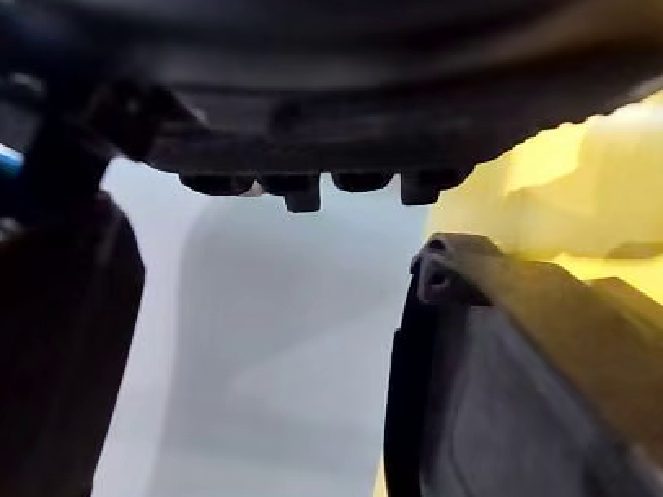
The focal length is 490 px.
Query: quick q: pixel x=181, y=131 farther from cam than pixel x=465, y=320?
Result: Nope.
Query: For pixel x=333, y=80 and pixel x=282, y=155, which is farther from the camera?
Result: Pixel x=282, y=155.
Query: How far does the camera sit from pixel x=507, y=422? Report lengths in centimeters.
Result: Depth: 9.4 centimetres.
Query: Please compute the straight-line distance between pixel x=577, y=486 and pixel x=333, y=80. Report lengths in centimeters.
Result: That's roughly 6.5 centimetres.
